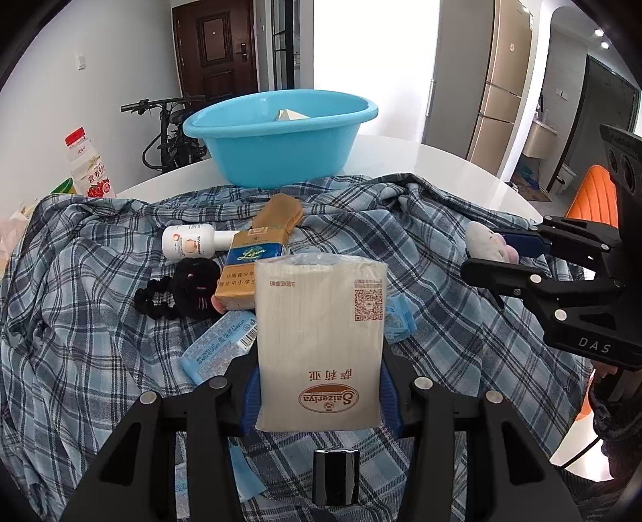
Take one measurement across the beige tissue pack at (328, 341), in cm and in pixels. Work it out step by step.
Physical size ~ 4.8 cm
Edges: (258, 342), (382, 341)
Size in the image = sqrt((382 - 258)**2 + (342 - 341)**2) = 124 px
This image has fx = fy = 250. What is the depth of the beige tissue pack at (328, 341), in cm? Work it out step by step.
Distance = focal length * physical size / size in the image = 250 * 4.8 / 124 = 9.7 cm
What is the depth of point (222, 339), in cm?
18.1
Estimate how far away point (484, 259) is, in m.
0.122
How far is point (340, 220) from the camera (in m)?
0.268
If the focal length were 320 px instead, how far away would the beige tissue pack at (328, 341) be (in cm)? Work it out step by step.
Distance = focal length * physical size / size in the image = 320 * 4.8 / 124 = 12.4 cm
